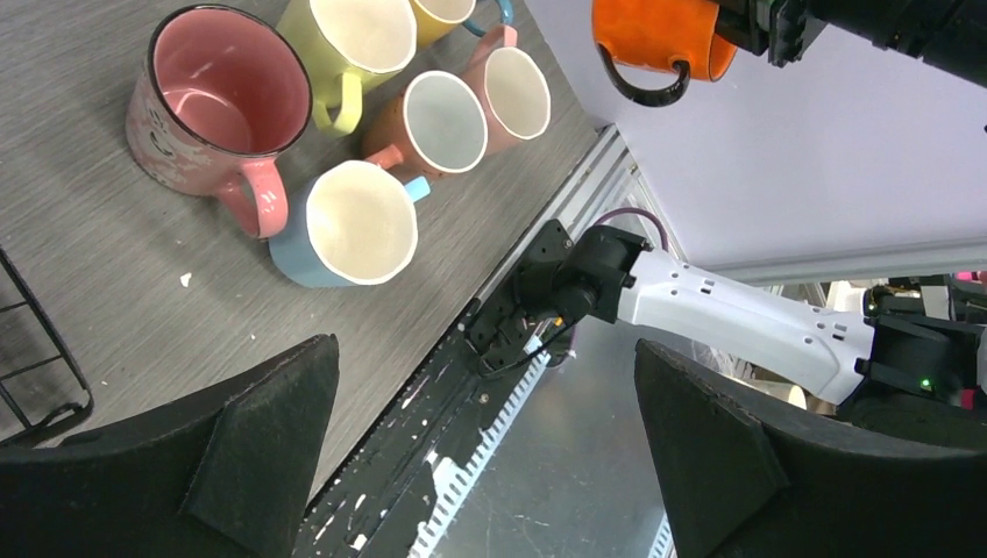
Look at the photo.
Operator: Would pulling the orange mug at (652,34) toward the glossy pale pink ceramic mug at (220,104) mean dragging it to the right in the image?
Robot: no
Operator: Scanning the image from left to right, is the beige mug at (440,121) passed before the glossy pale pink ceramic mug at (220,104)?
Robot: no
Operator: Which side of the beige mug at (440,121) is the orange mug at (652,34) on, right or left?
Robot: right
